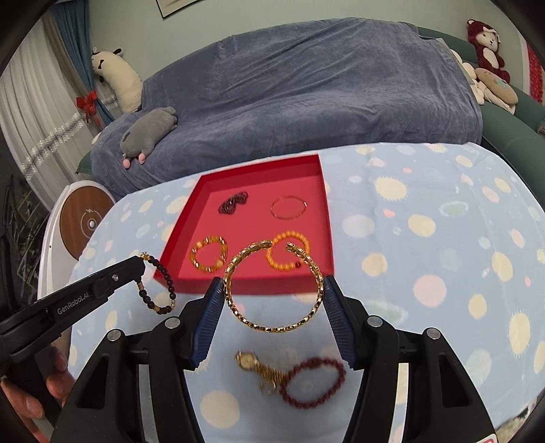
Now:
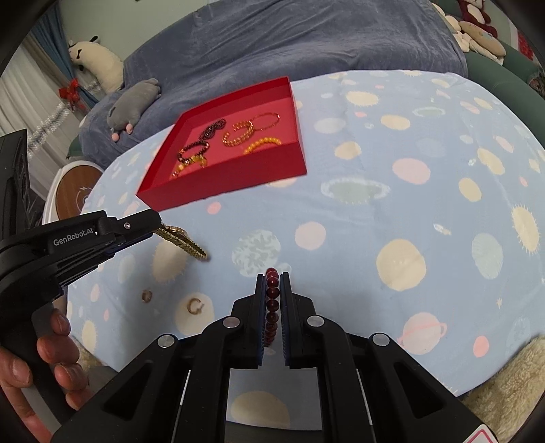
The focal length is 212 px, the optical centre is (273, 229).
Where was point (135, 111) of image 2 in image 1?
[149, 141]
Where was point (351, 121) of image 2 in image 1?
[379, 222]
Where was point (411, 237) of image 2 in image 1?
hidden
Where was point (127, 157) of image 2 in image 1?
[138, 200]
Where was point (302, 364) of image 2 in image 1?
on the gripper
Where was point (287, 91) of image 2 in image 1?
[316, 171]
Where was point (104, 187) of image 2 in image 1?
[112, 228]
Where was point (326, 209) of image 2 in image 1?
hidden
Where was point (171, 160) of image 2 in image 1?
[188, 232]
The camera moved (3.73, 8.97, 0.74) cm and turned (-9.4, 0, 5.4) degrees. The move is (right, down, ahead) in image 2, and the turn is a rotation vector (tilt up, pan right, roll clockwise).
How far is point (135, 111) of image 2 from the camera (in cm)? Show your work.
Same point in image 1: (149, 141)
Lens distortion: too large to triangulate
Depth by eye ~ 87.0 cm
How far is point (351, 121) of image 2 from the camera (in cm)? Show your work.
Same point in image 1: (379, 222)
Lens distortion: too large to triangulate
Depth by eye ~ 27.0 cm
